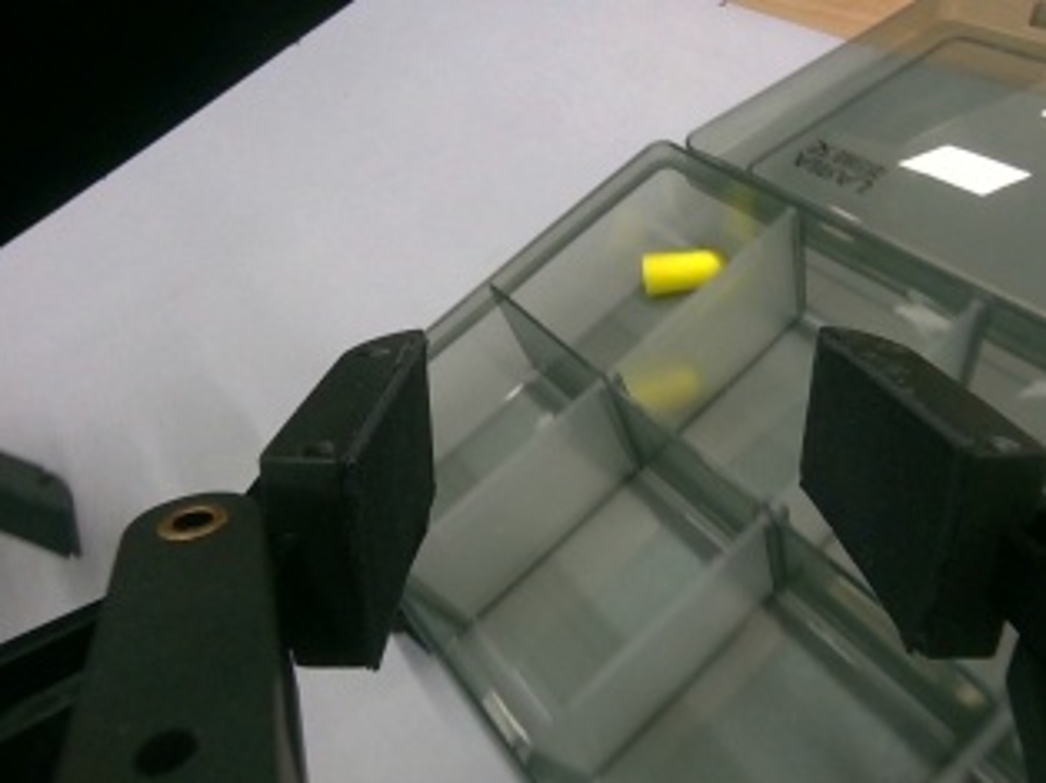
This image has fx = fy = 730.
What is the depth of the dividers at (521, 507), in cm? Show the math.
Real span ≈ 5.8 cm
Edge pixels: (429, 585), (619, 427)
Span in the image = √((619 − 429)² + (585 − 427)²) = 247 px
Distance = focal length × real span / span in the image = 730 × 5.8 / 247 = 17.1 cm
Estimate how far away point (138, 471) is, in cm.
25.3
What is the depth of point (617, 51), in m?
0.30
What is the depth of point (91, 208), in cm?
36.0
